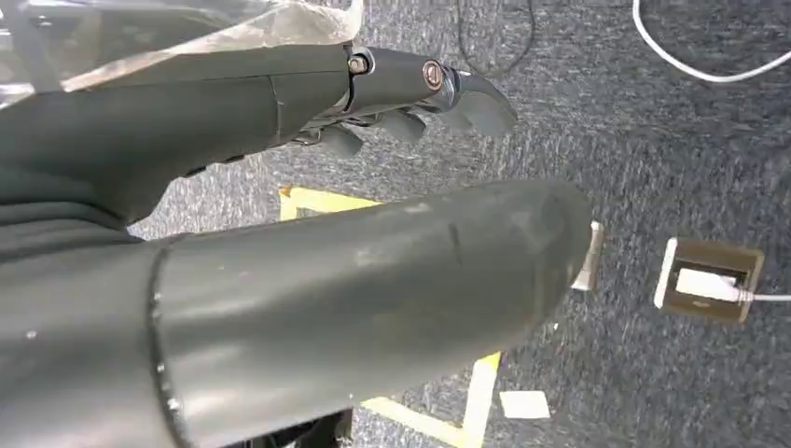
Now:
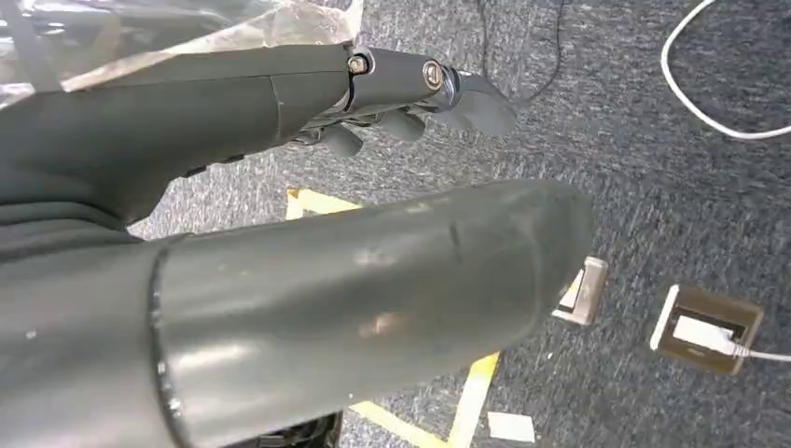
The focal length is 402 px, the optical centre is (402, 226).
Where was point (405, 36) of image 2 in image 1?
[381, 24]
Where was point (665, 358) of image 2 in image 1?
[671, 315]
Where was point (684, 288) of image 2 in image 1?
[681, 241]
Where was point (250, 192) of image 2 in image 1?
[243, 197]
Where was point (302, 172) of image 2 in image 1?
[292, 170]
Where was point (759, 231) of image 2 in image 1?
[750, 174]
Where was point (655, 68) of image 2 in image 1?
[628, 24]
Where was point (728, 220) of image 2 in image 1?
[718, 166]
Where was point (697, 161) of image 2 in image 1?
[680, 111]
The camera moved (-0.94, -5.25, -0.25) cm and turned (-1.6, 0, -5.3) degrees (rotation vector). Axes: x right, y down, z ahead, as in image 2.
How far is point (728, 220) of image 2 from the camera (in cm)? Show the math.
In image 1: (718, 166)
Lens distortion: small
With the camera's turn undone = (718, 166) rotated by (1.6, 0, 5.3) degrees = (724, 184)
Disparity in y = 184 - 220 = -36 px
Pixels from centre = 184 - 226 = -42 px
Depth = (focal length · move down - pixels from centre · move ahead) / disparity = (402 · (-5.25) - (-42) · (-0.25)) / (-36) = (-2110.5 - 10.5) / (-36) = -2121 / (-36) = 58.9 cm
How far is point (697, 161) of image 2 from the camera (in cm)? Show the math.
In image 1: (680, 111)
Lens distortion: small
With the camera's turn undone = (680, 111) rotated by (1.6, 0, 5.3) degrees = (692, 125)
Disparity in y = 125 - 161 = -36 px
Pixels from centre = 125 - 226 = -101 px
Depth = (focal length · move down - pixels from centre · move ahead) / disparity = (402 · (-5.25) - (-101) · (-0.25)) / (-36) = (-2110.5 - 25.25) / (-36) = -2135.75 / (-36) = 59.3 cm
